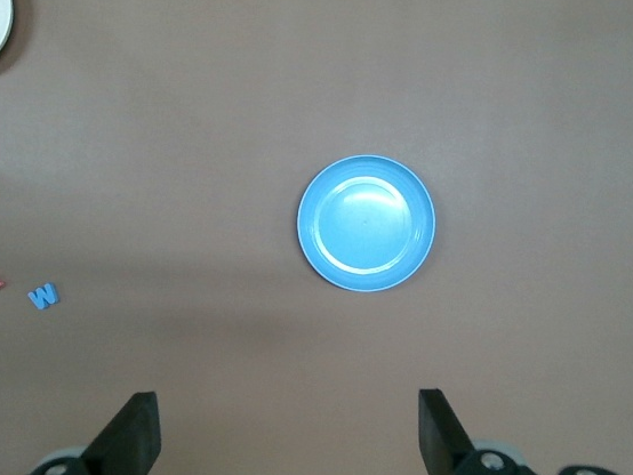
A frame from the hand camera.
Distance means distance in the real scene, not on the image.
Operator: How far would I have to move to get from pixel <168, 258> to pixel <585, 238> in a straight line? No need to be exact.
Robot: 623 mm
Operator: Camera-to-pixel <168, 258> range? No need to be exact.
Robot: 670 mm
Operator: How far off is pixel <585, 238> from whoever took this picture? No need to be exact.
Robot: 647 mm
